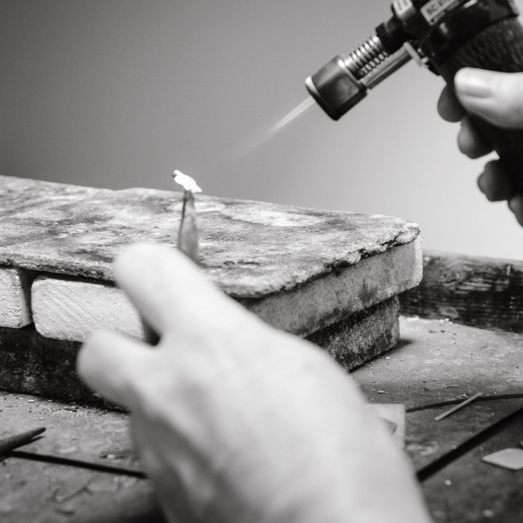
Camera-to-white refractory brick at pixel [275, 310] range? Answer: Approx. 47.4cm.
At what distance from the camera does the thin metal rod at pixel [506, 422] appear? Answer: Approx. 47.7cm.
